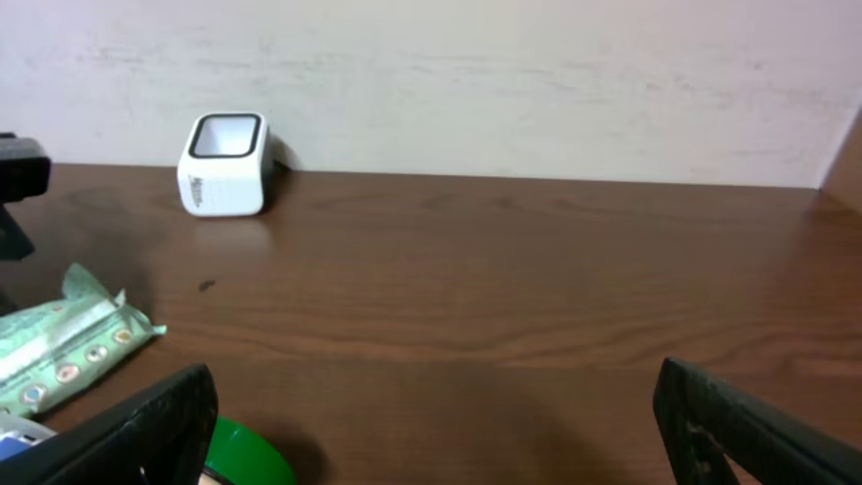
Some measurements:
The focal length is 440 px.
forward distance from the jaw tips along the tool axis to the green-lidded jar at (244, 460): 0.06 m
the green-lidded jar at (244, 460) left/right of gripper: left
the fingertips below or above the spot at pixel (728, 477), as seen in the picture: above
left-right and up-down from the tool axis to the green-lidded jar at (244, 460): left 0.08 m / down 0.10 m
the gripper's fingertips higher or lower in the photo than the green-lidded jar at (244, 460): higher
